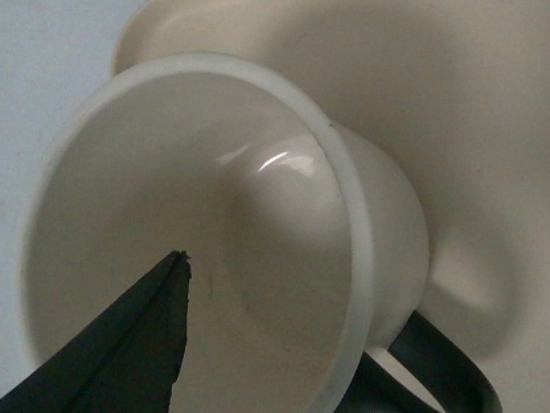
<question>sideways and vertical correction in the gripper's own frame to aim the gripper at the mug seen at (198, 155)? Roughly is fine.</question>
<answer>Left 2 in, then down 1 in</answer>
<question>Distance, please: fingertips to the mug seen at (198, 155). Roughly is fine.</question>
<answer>Approx. 4 in</answer>
